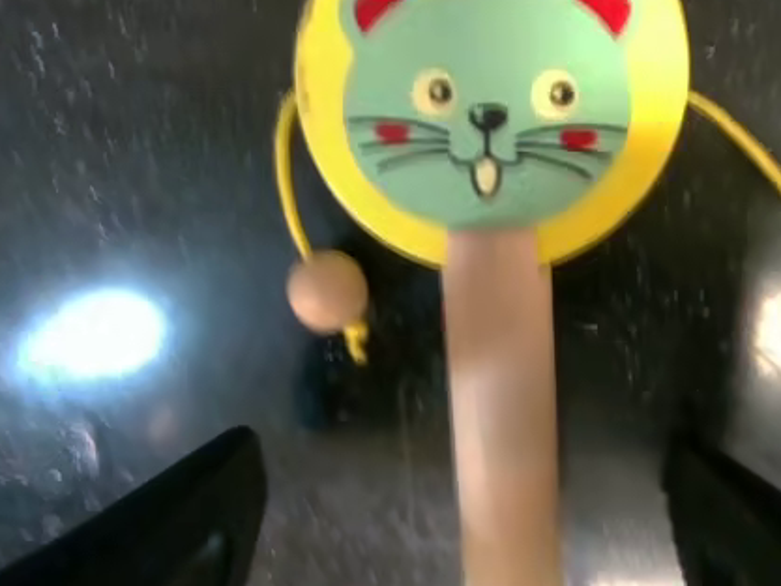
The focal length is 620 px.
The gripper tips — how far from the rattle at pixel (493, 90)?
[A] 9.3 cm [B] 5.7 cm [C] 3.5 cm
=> B
